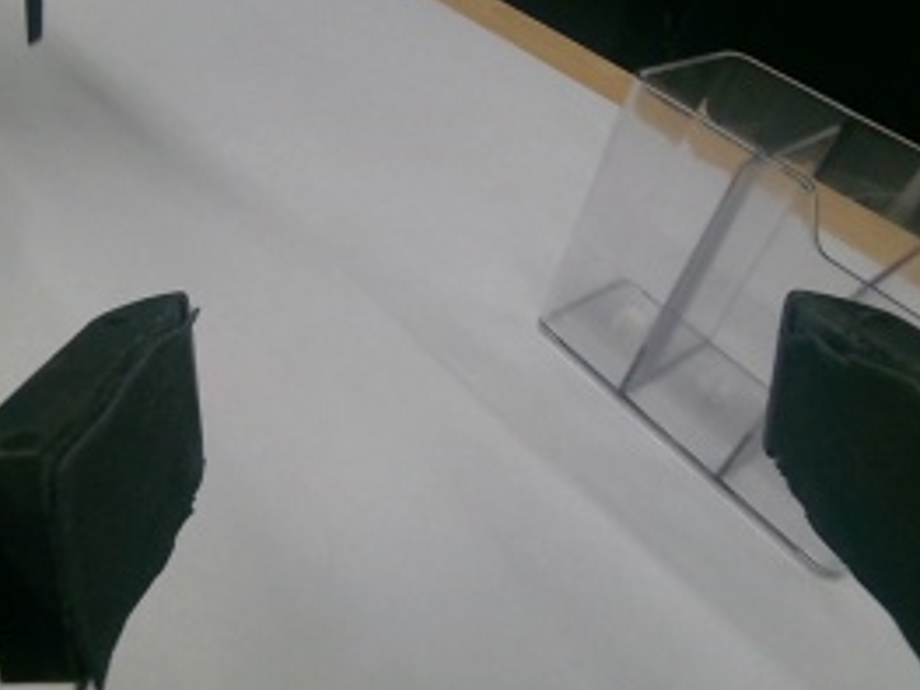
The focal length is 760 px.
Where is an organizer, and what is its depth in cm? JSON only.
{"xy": [764, 197], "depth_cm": 20.1}
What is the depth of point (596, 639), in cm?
19.7
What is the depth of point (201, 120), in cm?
35.0
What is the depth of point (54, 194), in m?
0.289
